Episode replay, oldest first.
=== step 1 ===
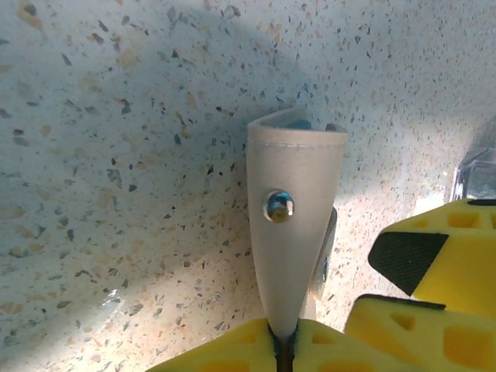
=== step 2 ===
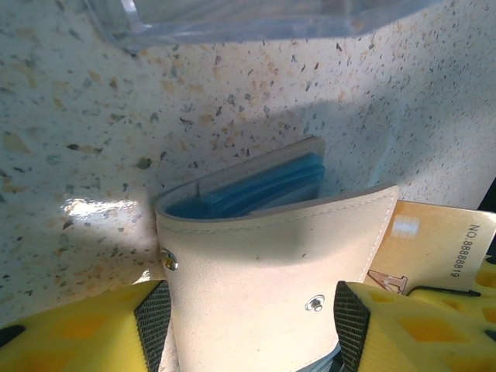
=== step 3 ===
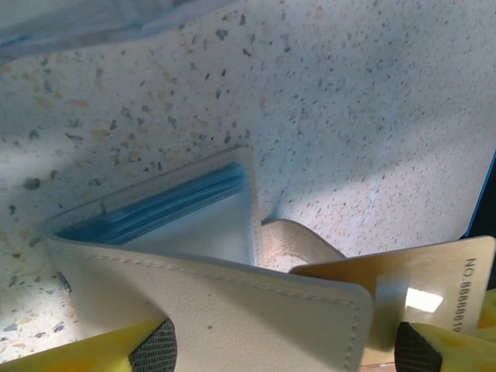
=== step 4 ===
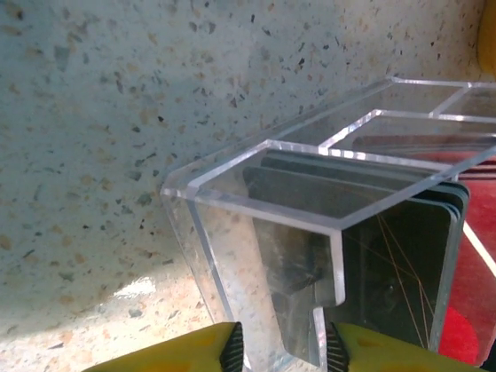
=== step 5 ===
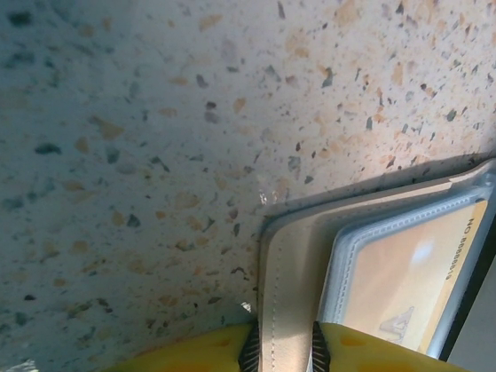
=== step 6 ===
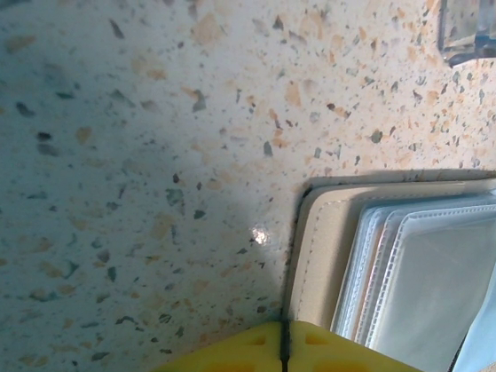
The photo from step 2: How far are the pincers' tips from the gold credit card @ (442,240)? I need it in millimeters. about 73 millimetres
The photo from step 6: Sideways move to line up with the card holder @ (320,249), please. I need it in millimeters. right 9 millimetres
